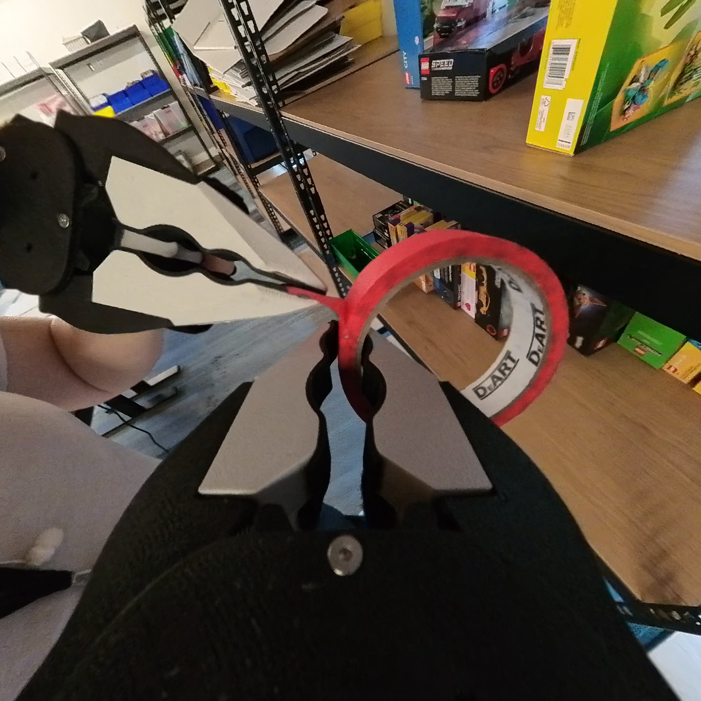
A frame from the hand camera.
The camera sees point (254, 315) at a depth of 5 in.
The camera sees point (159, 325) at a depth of 5 in.
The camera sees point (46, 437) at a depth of 9 in.
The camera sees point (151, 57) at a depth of 170 in.
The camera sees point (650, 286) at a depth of 8 in.
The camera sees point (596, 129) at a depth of 11 in.
